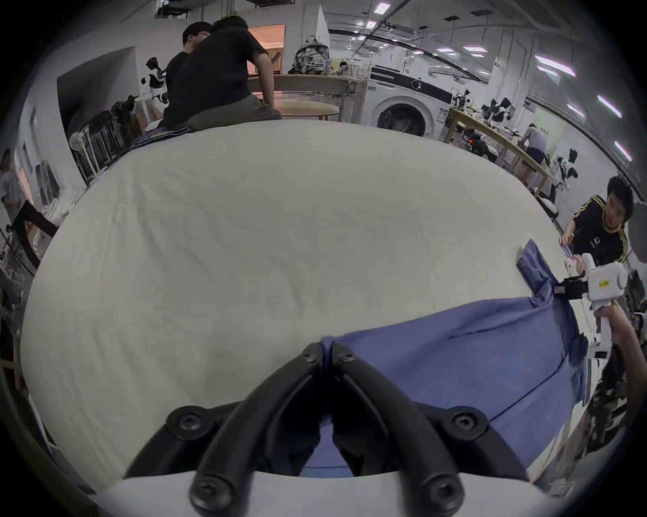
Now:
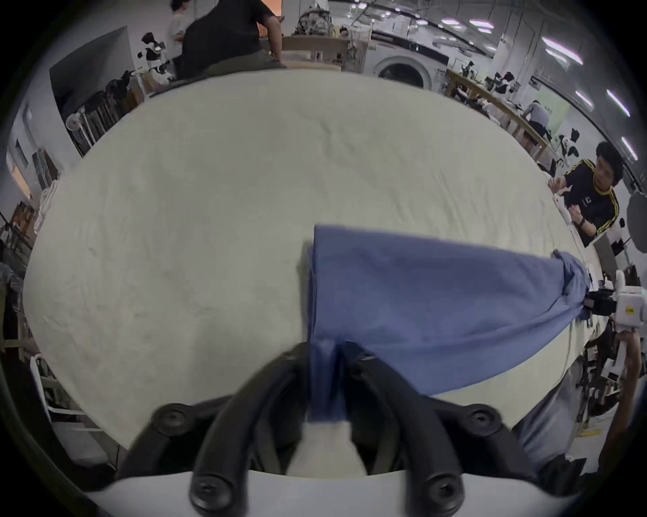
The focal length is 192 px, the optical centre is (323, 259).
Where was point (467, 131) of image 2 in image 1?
[484, 204]
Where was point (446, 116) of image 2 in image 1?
[459, 183]
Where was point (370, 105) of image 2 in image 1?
[368, 195]
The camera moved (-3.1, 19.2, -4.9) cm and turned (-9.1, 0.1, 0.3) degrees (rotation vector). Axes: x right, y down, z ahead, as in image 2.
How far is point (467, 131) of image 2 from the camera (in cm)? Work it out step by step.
In image 1: (484, 204)
Lens distortion: too large to triangulate
Depth by eye ≈ 39.1 cm
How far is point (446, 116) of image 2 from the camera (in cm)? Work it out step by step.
In image 1: (459, 183)
Lens distortion: too large to triangulate
Depth by eye ≈ 42.0 cm
